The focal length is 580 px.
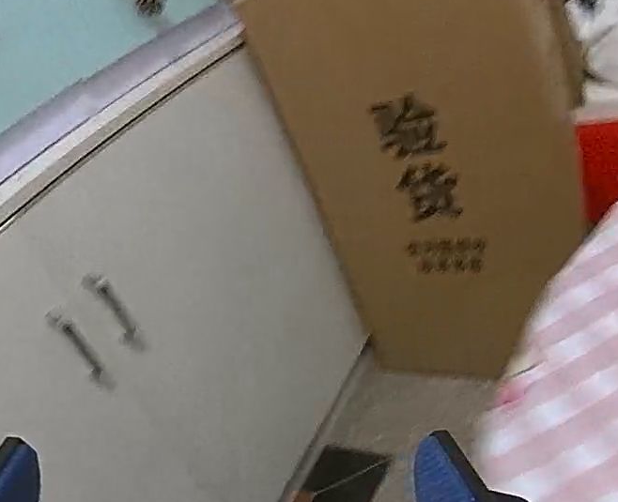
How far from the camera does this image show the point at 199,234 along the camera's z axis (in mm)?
839

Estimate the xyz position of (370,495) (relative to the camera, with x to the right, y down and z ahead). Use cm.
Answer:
(12.4, 44.9, 100.4)

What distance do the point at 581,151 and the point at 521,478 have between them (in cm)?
112.0

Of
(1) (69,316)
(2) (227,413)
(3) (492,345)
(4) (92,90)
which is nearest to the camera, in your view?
(1) (69,316)

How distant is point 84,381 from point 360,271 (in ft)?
1.995

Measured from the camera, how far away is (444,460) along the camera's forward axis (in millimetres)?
102

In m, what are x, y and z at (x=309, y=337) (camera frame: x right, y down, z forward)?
(0.002, 0.160, 1.073)

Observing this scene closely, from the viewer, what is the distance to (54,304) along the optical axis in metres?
0.629

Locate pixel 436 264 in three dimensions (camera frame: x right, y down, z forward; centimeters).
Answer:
(23.1, 2.2, 103.3)

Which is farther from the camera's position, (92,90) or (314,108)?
(314,108)

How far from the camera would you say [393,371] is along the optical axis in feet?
4.129

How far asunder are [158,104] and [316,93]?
0.873 feet

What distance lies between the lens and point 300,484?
106.0 centimetres

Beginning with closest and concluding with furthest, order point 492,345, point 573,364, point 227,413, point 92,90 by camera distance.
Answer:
1. point 573,364
2. point 92,90
3. point 227,413
4. point 492,345

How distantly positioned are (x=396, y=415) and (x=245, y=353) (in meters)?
0.404

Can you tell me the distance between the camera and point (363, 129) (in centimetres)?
92.5

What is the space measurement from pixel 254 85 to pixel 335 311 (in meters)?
0.468

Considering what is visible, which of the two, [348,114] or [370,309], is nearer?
[348,114]

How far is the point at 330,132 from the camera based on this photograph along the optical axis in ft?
3.141

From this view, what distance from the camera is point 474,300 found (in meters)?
1.039

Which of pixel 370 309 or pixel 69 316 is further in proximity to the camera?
pixel 370 309

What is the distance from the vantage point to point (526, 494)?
0.177m

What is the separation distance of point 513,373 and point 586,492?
0.066m
